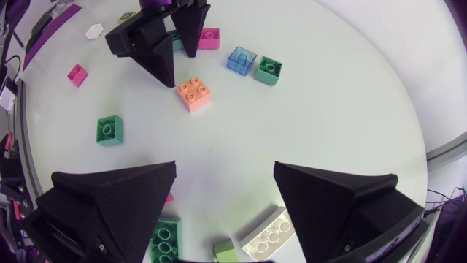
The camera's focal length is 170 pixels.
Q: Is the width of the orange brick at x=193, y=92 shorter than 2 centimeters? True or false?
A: False
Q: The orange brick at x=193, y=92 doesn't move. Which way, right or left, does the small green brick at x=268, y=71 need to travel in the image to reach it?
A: Left
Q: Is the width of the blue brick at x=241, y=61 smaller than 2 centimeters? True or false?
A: False
